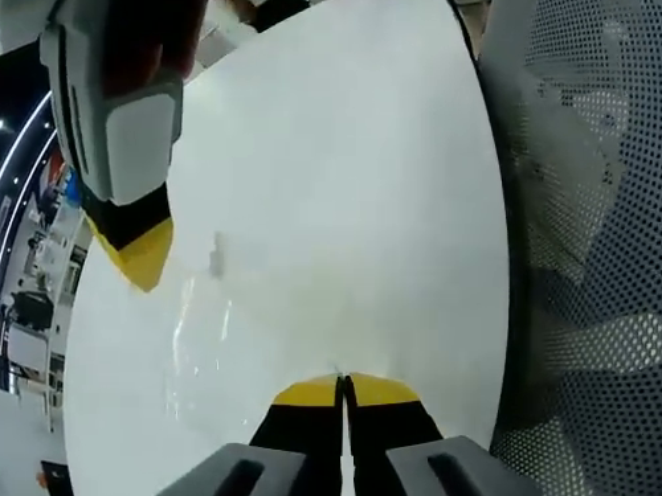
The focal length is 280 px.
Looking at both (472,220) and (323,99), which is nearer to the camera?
(472,220)

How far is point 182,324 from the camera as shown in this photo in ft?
0.921

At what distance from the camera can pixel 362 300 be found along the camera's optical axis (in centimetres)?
18.4

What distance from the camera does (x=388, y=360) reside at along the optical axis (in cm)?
15.9

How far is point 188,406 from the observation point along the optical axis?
0.755 ft

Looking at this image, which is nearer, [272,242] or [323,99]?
[272,242]

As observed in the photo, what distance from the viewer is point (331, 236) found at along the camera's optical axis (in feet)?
0.715

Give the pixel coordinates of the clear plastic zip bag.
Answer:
(203, 324)

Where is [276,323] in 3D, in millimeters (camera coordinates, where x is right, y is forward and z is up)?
(-43, 214, -59)

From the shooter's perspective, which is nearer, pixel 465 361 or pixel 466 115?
pixel 465 361

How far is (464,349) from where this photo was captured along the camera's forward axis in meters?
0.139

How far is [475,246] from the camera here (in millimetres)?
158

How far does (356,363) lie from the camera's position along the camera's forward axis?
0.553ft

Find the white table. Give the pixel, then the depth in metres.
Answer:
(347, 152), 0.246 metres

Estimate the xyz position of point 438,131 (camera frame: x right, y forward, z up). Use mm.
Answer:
(87, 203, 95)

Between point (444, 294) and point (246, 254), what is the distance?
0.597 ft

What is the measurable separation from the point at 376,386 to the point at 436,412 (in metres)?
0.068

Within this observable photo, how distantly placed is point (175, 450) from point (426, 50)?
0.539 meters

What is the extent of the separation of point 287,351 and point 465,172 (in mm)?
183
